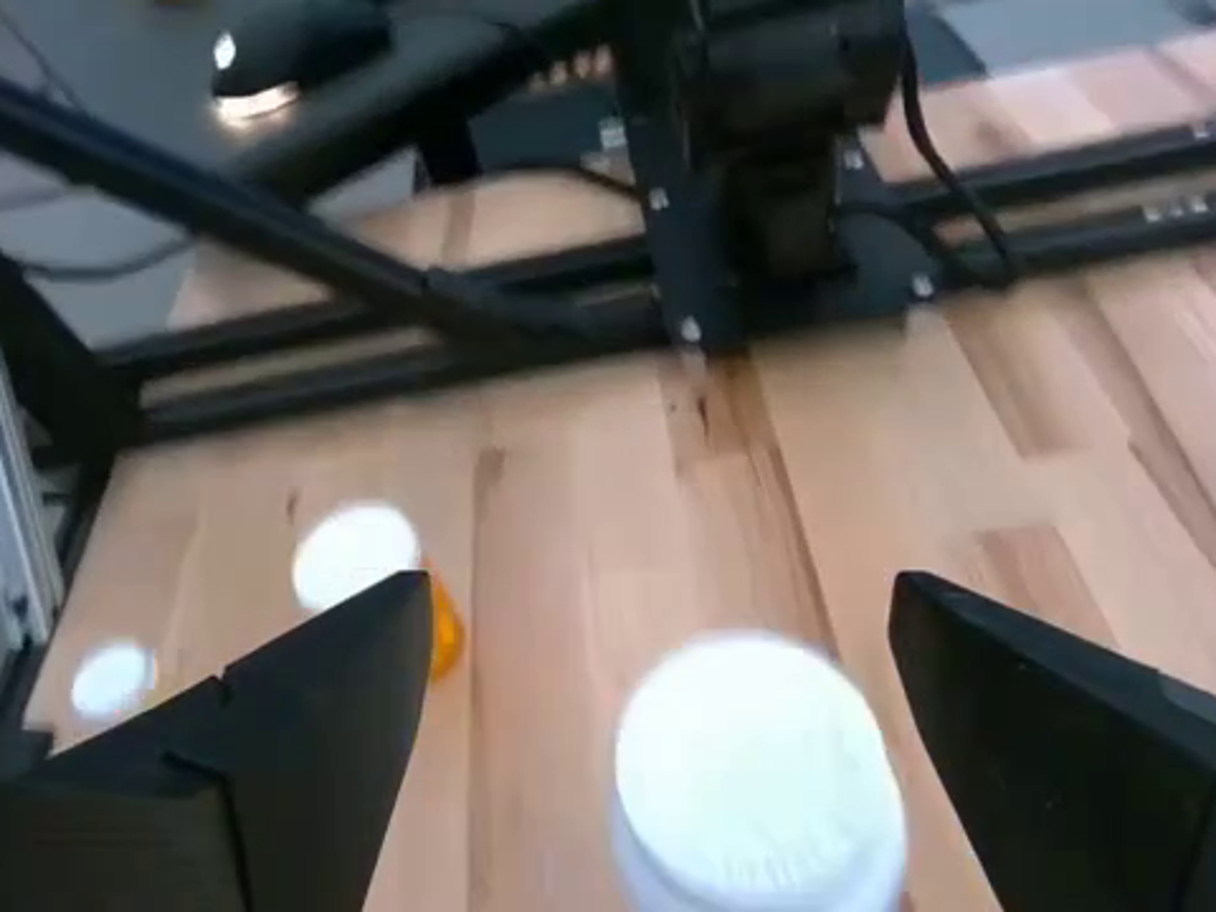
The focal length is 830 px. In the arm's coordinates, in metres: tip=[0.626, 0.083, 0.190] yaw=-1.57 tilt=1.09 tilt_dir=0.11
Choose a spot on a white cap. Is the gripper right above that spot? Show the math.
White cap: at (361, 545)
Going straight down, the gripper lands at: (710, 772)
Offset right in the image: about -0.115 m
Offset up in the image: about 0.107 m
Image right, in the arm's axes = (cos(yaw), sin(yaw)) = (cos(-1.57), sin(-1.57)) = (0.001, -1.000)
Image up, in the arm's axes = (-sin(yaw), cos(yaw)) = (1.000, 0.001)
Move = offset right * image right + offset up * image up = -0.115 * (0.001, -1.000) + 0.107 * (1.000, 0.001) = (0.107, 0.115) m
Target = tip + move = (0.626, 0.083) + (0.107, 0.115) = (0.733, 0.198) m
Distance to move = sqrt(0.107^2 + 0.115^2) = 0.157 m
Lined up (within 0.02 m)? 0.157 >= 0.02, so no
